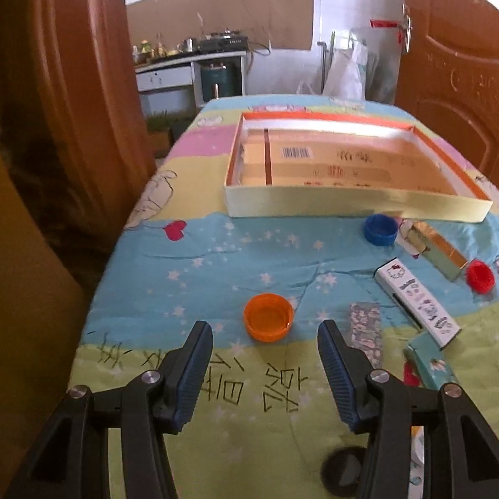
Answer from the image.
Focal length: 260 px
> Which direction, as seen by the camera, would carry the orange cap at (267, 314) toward the blue cap at (381, 228) rather than away from it: left or right?
A: left
B: right
B
> If the orange cap at (267, 314) slid into the blue cap at (381, 228), which way would the blue cap at (381, 228) get knocked from the camera's view, left or right?
A: right
B: left
A
